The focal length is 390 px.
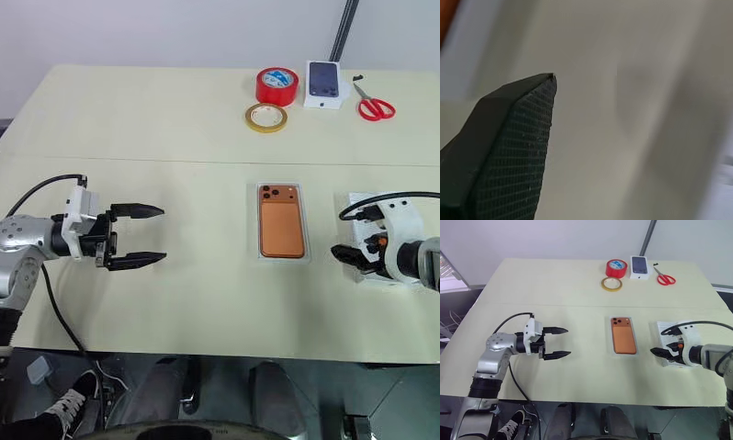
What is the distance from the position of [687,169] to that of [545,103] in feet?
0.192

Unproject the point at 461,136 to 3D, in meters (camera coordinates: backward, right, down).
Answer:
(-0.072, -0.021, 0.004)

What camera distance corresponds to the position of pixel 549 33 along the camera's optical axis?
13.7 cm

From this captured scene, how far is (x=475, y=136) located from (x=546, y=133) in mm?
31

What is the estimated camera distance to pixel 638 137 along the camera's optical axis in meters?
0.134

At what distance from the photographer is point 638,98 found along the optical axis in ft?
0.437

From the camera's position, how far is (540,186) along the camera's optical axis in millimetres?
95

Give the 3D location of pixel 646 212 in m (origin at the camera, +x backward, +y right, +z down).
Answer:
(-0.134, 0.020, 0.034)

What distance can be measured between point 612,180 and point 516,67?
0.168 ft

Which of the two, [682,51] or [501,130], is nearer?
[501,130]

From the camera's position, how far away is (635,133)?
0.439 ft

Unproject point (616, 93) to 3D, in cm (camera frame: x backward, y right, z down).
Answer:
(-13.4, 1.1, -0.6)

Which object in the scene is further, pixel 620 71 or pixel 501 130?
pixel 620 71

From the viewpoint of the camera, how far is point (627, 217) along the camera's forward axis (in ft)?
0.443

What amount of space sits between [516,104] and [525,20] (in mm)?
68

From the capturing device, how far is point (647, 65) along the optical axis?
0.132 m

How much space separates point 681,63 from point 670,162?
3.4 cm

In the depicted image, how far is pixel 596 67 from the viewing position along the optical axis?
0.443 feet

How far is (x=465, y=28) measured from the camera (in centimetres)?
12.9

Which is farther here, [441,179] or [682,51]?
[682,51]
